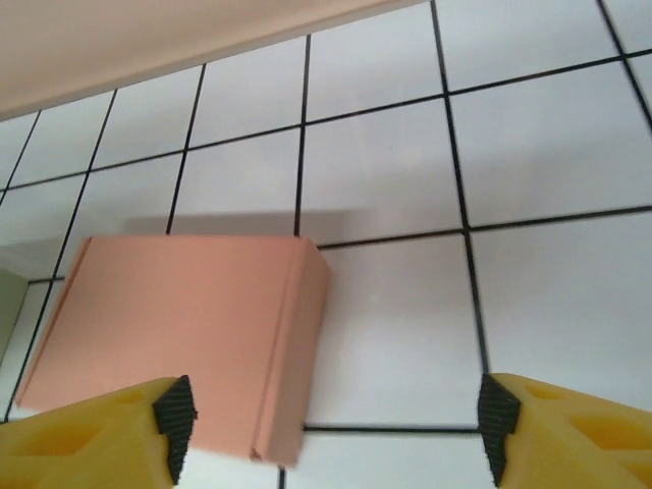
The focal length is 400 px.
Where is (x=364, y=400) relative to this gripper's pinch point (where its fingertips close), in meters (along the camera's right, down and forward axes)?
(0.017, 0.041, 0.105)

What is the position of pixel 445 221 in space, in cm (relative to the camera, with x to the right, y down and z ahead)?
(6.7, -1.5, 22.5)

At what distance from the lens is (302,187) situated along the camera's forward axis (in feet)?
0.87

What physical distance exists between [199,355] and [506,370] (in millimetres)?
144

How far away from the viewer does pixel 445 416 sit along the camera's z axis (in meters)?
0.18

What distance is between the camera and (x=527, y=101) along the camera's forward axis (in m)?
0.24

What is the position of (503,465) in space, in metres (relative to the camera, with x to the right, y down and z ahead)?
(0.036, 0.044, 0.081)

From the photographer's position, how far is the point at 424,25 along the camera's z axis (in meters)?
0.29

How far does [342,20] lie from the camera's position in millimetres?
326

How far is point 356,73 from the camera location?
29.5 cm

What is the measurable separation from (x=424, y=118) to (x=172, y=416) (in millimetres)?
232

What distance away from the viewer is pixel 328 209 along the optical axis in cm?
25.3

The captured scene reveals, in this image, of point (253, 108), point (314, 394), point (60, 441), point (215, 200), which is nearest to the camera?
point (60, 441)

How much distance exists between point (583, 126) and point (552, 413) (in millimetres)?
209

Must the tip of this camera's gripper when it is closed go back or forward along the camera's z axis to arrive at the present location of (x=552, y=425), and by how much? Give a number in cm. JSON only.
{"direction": "back", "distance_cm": 2.8}

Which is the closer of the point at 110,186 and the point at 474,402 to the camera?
the point at 474,402

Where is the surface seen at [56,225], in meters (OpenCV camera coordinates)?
(-0.223, -0.019, 0.330)

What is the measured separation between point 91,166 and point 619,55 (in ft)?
1.30

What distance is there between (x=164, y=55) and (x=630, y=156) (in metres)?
0.39

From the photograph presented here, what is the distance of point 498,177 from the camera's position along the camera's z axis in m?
0.23

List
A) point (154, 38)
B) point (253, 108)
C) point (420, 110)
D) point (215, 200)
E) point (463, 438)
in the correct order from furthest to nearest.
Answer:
point (154, 38), point (253, 108), point (215, 200), point (420, 110), point (463, 438)

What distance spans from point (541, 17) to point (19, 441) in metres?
0.33

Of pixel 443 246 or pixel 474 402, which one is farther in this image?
pixel 443 246

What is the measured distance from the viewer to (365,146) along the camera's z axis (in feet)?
0.87

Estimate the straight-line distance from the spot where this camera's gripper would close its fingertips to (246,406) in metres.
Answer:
0.09

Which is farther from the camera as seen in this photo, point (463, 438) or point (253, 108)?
point (253, 108)

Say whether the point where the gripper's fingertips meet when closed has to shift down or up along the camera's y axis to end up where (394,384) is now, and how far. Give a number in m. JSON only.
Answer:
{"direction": "down", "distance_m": 0.032}
